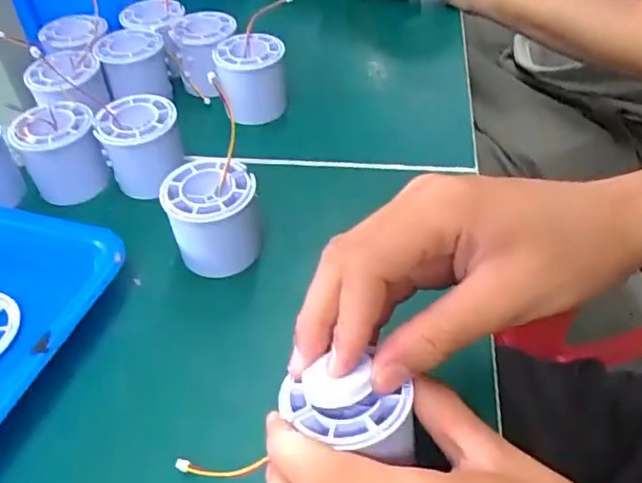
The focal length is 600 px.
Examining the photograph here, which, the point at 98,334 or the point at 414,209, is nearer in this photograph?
the point at 414,209

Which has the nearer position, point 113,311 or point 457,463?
point 457,463

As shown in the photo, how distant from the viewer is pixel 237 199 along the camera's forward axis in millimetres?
341

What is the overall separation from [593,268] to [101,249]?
0.267 m

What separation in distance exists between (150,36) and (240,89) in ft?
0.295

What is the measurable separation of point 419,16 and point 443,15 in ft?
0.083

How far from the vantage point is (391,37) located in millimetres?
611

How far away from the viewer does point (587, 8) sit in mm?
578

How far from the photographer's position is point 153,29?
497mm

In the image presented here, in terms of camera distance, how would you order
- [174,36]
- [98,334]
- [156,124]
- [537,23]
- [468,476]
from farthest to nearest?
[537,23]
[174,36]
[156,124]
[98,334]
[468,476]

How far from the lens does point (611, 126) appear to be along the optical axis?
0.719 metres

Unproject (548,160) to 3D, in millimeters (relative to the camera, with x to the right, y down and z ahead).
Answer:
(273, -97, 722)

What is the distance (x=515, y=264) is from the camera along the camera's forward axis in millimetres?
233

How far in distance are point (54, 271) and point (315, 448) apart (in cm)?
21.5

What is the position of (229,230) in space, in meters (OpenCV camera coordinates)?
(-0.053, -0.007, 0.344)

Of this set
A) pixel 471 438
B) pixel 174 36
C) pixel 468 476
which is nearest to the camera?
pixel 468 476

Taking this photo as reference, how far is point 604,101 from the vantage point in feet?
2.410

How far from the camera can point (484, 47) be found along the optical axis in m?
0.981

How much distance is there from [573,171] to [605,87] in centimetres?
11.8

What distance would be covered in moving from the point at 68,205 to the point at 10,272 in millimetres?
79

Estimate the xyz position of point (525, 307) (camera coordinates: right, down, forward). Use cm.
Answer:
(7.9, 2.5, 23.4)

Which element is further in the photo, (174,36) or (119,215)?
(174,36)

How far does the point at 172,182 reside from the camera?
0.352 meters
